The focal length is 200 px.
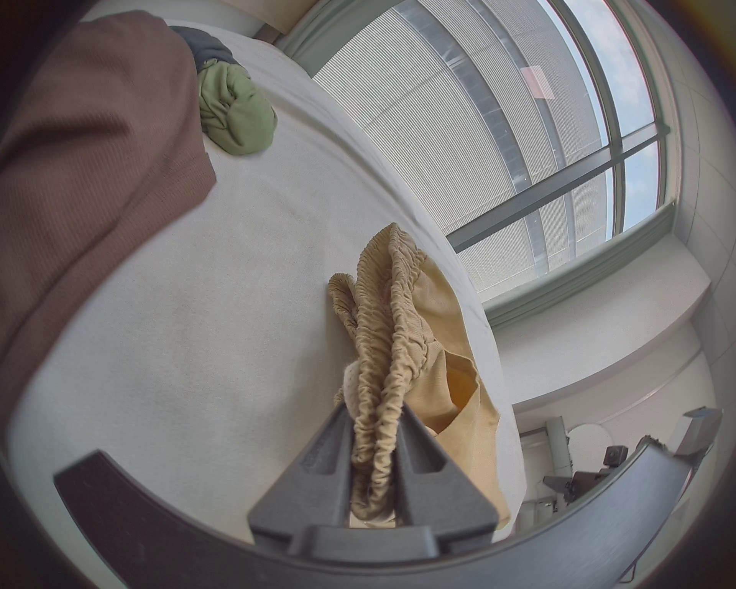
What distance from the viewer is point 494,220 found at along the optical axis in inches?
46.07

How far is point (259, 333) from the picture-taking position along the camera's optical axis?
0.351 feet

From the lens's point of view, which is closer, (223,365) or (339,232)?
(223,365)

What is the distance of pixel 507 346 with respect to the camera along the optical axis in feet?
5.38

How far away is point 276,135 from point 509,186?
1.46m

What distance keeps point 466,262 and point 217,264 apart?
155.0 cm

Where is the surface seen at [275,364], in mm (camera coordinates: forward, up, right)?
(107, -41, -54)

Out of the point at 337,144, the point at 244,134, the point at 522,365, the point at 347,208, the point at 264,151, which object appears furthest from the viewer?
the point at 522,365

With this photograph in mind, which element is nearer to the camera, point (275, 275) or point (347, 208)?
point (275, 275)

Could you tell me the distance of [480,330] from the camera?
0.73 meters

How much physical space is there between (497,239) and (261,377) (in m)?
1.60

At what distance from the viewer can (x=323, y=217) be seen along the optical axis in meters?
0.21

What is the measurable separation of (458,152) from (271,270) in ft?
4.24

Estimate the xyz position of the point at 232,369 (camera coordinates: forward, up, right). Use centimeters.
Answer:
(8.7, -3.8, -7.0)

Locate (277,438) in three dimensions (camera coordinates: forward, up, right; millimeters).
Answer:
(86, -76, -48)

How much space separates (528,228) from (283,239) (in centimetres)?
165.9

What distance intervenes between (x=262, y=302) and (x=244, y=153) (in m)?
0.15

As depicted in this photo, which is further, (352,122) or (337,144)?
(352,122)

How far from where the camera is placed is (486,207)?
117.9 centimetres

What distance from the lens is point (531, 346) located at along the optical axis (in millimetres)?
1484

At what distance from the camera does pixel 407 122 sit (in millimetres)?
840

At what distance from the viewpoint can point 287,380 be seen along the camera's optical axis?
108 mm

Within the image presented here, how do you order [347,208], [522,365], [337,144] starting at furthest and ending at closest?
[522,365], [337,144], [347,208]
